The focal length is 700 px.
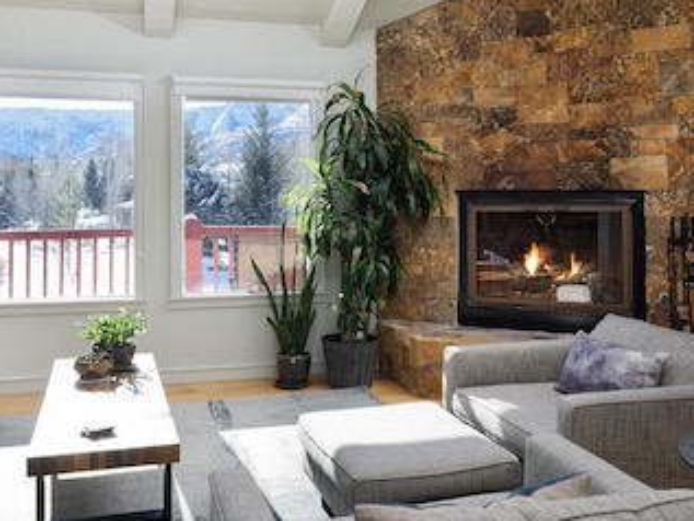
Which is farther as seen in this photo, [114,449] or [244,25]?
[244,25]

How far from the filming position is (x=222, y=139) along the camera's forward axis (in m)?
4.96

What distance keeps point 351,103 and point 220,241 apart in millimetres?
1378

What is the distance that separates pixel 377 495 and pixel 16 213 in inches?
137

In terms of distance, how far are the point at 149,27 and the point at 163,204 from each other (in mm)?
1212

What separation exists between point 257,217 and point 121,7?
1734mm

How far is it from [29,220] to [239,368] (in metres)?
1.78

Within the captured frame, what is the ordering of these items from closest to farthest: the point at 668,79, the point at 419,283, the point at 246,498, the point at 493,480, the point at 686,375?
the point at 246,498 < the point at 493,480 < the point at 686,375 < the point at 668,79 < the point at 419,283

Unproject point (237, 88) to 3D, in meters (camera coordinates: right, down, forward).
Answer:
(-0.78, -1.22, 4.87)

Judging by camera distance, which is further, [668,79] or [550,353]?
[668,79]

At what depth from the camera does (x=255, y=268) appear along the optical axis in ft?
16.4

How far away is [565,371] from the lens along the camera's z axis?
3.18 m

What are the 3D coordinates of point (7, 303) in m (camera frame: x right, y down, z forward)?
(-2.26, 0.28, 4.59)

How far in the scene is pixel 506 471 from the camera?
245 centimetres

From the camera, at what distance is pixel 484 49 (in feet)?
15.6

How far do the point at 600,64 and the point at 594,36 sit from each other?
188 mm

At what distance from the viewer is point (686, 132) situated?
13.8ft

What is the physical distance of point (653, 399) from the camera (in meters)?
2.65

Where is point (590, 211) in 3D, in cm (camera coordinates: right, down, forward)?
(155, -33, 458)

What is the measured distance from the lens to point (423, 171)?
4.93 meters

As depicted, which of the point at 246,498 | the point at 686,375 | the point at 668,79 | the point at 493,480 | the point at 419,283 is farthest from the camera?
the point at 419,283

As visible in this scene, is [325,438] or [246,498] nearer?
[246,498]

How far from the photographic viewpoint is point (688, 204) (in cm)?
423
